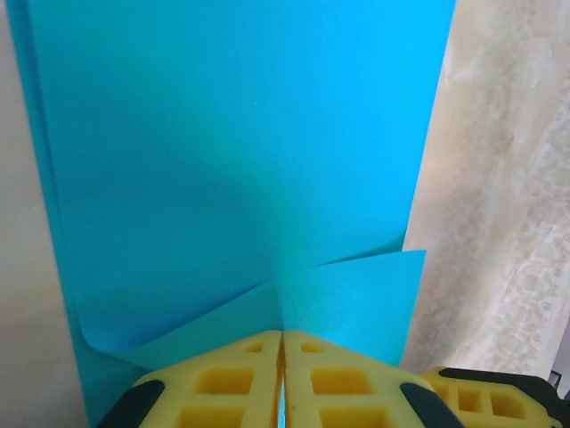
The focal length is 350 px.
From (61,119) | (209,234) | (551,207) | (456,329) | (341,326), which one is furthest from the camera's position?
(551,207)

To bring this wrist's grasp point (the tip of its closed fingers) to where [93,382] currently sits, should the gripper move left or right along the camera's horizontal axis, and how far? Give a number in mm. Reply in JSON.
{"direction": "left", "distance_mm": 36}

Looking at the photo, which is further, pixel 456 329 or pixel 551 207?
pixel 551 207

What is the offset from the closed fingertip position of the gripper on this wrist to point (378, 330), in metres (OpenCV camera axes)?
(0.036, 0.008, 0.036)

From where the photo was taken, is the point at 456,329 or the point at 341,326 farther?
the point at 456,329

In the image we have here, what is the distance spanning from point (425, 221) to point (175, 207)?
98 millimetres

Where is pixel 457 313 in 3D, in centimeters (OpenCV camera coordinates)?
(9.1, 4.9, 17.9)

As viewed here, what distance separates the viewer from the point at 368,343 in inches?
5.02

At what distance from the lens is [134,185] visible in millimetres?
61

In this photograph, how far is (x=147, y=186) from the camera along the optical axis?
0.062 metres

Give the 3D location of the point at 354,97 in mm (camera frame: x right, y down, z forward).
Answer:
(19, -30, 89)

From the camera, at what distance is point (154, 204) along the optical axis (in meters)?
0.064

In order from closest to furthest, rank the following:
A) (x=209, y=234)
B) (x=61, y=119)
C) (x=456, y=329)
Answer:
1. (x=61, y=119)
2. (x=209, y=234)
3. (x=456, y=329)

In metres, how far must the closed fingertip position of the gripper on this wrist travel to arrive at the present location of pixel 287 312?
0.009

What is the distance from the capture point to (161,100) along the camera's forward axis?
0.196 ft

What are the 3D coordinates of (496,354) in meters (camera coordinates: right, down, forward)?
(0.161, 0.102, 0.257)

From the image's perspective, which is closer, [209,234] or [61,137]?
[61,137]

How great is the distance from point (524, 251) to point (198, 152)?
0.246 metres

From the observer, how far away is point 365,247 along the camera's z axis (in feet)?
0.361

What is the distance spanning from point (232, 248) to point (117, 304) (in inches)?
1.00

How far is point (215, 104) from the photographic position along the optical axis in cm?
6.6

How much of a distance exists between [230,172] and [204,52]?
2.3 centimetres

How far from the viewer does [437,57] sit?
10.8 cm

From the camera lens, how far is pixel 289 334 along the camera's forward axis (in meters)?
0.084

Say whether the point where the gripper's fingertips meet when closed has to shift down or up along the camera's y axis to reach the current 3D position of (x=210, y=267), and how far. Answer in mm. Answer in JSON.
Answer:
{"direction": "up", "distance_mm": 23}

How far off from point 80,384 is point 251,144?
56 mm

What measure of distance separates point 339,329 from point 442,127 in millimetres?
77
